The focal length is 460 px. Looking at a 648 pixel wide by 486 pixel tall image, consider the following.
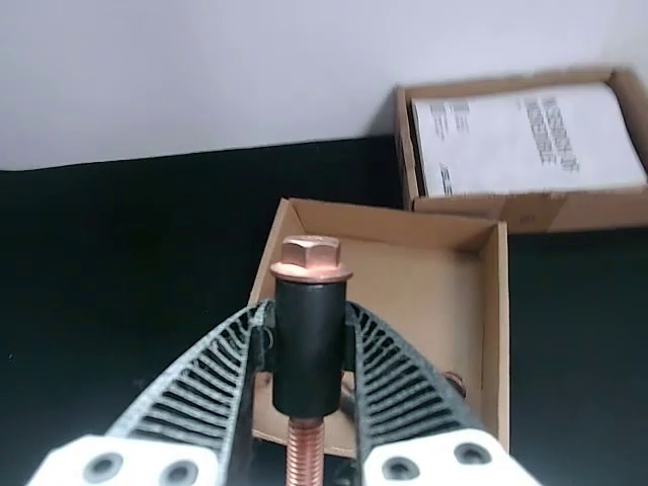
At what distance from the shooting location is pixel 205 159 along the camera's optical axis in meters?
0.418

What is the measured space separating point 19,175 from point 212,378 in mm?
440

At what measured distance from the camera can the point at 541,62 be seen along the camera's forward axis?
356 mm

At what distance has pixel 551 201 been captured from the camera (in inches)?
12.01

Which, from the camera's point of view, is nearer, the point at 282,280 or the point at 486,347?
the point at 282,280

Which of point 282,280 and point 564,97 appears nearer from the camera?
point 282,280

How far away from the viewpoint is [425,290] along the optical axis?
321 millimetres

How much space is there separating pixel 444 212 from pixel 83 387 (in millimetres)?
276

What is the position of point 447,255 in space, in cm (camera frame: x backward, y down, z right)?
(-33.3, 0.9, 8.2)

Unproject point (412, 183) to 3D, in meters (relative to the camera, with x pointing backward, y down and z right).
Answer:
(-0.313, -0.041, 0.054)

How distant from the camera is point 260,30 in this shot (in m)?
0.324

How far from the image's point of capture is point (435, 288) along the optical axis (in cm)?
32.1

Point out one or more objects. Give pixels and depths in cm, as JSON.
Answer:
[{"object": "box", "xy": [406, 284], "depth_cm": 32.5}]

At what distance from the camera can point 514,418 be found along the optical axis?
0.899ft

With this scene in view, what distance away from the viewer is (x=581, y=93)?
14.02 inches

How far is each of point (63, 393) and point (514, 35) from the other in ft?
1.336

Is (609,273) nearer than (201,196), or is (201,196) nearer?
(609,273)

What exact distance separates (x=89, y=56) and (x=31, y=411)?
25.5cm
